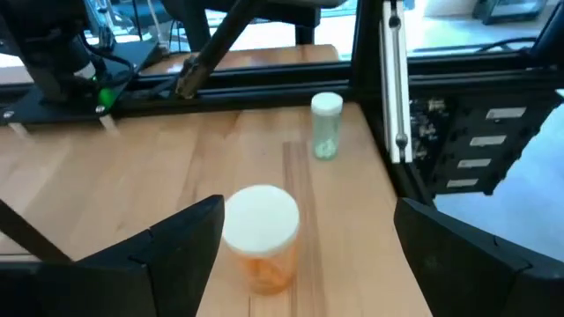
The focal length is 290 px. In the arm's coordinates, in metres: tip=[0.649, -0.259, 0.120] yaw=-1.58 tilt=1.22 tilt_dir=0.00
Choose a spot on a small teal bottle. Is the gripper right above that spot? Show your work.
Small teal bottle: at (325, 125)
Where the gripper would land: below the picture
Gap right in the picture ~ 0.024 m
Gap up in the picture ~ 0.142 m
Picture right, in the arm's axes = (cos(yaw), sin(yaw)) = (cos(-1.58), sin(-1.58)) = (-0.009, -1.000)
Picture up, in the arm's axes = (-sin(yaw), cos(yaw)) = (1.000, -0.009)
Move = gap right * picture right + gap up * picture up = 0.024 * (-0.009, -1.000) + 0.142 * (1.000, -0.009) = (0.142, -0.025) m
New position = tip + move = (0.649, -0.259) + (0.142, -0.025) = (0.791, -0.284) m
Length of the move = sqrt(0.142**2 + (-0.025)**2) = 0.144 m
Lined up (within 0.02 m)? 0.144 >= 0.02, so no
